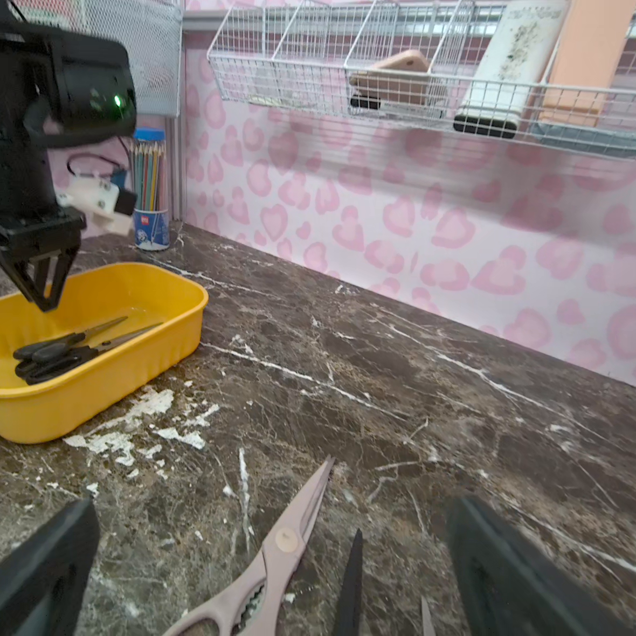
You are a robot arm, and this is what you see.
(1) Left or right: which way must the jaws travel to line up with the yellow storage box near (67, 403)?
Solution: left
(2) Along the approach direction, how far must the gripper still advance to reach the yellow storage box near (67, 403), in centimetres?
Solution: 17.3 centimeters
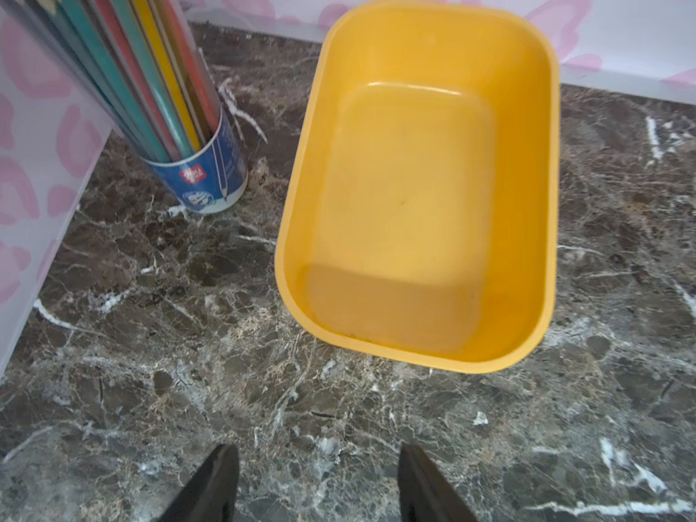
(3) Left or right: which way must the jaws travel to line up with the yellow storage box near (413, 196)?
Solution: right
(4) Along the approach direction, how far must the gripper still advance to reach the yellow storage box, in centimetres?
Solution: 20.9 centimeters
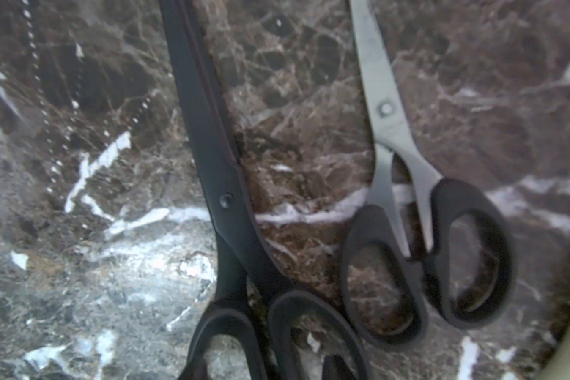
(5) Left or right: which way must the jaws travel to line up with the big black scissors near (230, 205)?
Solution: left
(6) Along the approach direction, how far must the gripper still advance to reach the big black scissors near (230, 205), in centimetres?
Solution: 2.5 centimeters
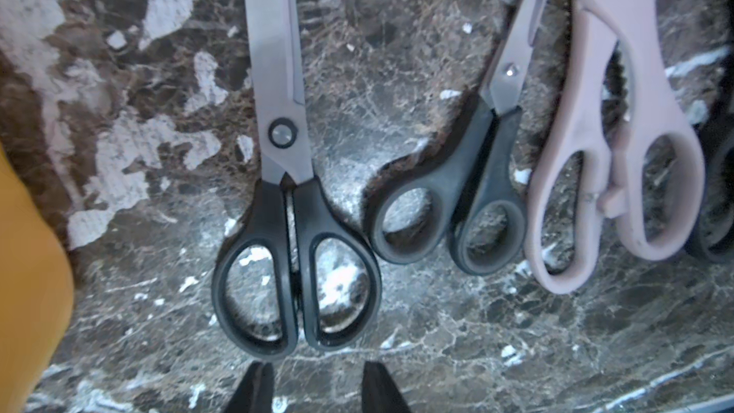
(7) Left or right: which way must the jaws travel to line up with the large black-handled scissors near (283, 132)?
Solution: left
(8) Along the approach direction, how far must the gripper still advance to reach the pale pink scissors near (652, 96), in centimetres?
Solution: 6.2 centimeters
